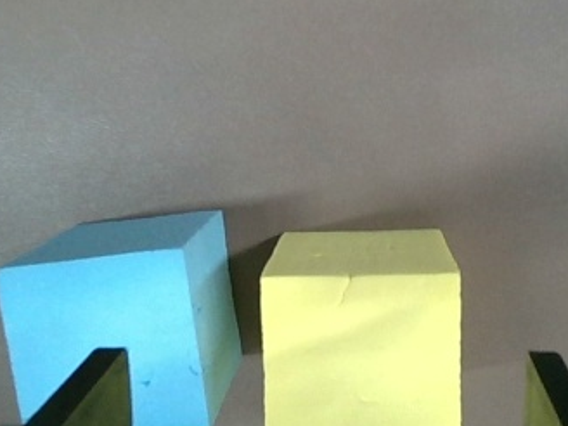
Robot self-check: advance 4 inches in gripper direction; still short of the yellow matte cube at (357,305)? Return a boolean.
False

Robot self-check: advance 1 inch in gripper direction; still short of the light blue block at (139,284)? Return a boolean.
True

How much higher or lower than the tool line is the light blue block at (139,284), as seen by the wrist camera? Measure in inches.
Nudge it 0.5 inches up.

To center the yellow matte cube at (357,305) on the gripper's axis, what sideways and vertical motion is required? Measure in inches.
Jog 0.3 inches right and 0.3 inches up.

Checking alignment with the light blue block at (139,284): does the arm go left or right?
Going by the photo, left.

